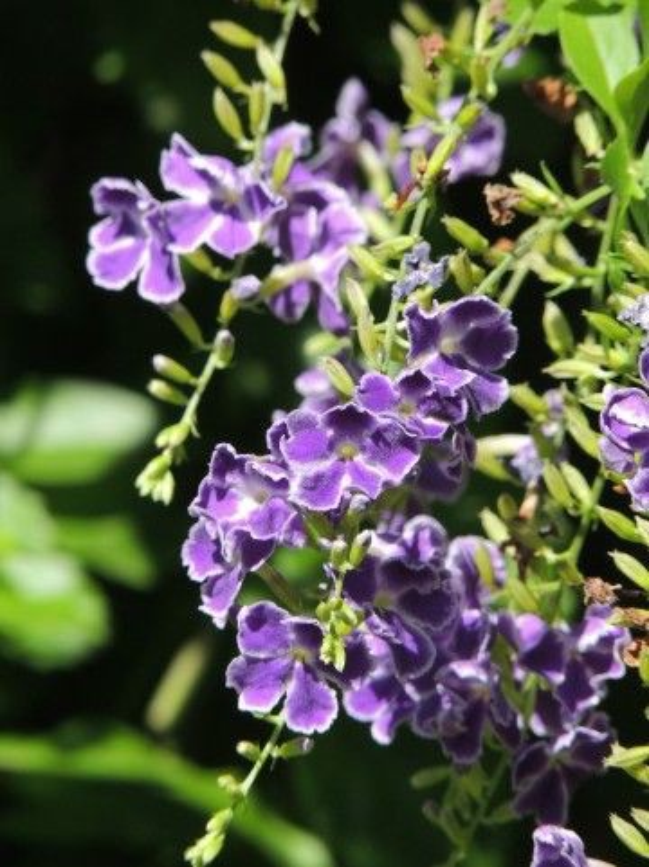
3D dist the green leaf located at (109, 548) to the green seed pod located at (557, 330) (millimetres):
208
